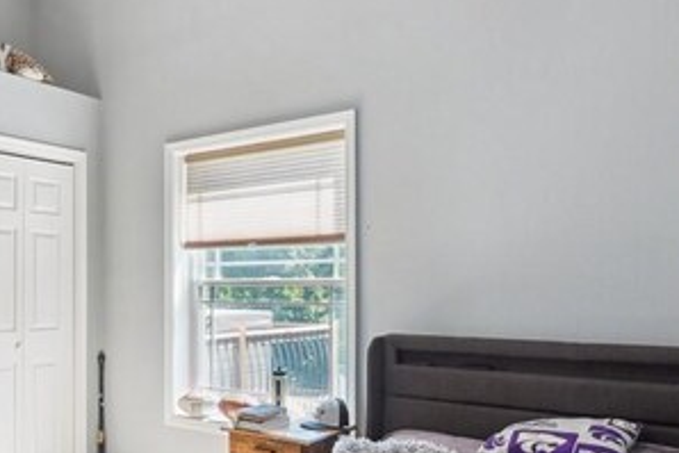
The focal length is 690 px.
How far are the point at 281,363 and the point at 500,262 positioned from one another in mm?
1268

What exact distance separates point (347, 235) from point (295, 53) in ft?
3.34

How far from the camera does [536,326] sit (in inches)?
120

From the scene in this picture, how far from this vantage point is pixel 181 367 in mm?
3985

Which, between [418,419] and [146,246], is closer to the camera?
[418,419]

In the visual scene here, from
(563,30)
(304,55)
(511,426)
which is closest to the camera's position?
(511,426)

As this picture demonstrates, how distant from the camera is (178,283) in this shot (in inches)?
158

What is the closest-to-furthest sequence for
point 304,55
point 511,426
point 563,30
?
point 511,426
point 563,30
point 304,55

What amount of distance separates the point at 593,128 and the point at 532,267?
578 mm

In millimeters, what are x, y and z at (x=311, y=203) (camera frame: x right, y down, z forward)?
(-166, -108, 3675)

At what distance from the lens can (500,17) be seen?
3301 mm

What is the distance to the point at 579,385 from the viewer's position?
9.21 feet

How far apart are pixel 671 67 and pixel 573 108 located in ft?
1.10

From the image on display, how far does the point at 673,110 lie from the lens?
2939mm

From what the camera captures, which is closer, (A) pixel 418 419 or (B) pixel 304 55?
(A) pixel 418 419

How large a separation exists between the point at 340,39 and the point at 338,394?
5.82ft

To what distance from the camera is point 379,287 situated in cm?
341

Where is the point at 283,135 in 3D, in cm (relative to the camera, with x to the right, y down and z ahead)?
(-31, -47, 374)

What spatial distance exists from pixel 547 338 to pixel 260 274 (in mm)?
1528

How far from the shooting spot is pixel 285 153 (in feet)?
12.4

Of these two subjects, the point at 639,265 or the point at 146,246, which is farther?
the point at 146,246

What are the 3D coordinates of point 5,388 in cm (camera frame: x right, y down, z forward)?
(-192, 92, 363)

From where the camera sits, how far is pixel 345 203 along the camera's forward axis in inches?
139
